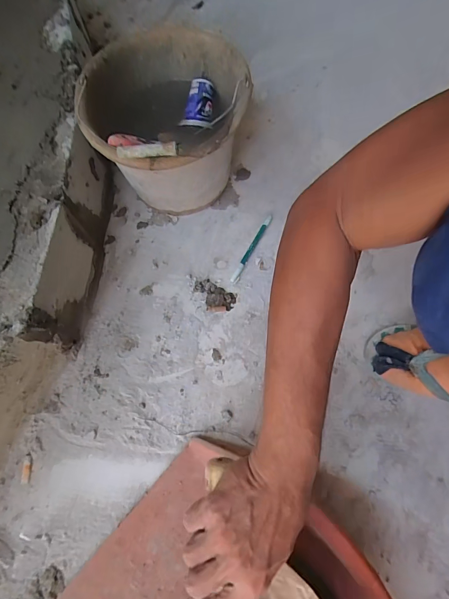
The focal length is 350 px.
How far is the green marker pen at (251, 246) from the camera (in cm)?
63.0
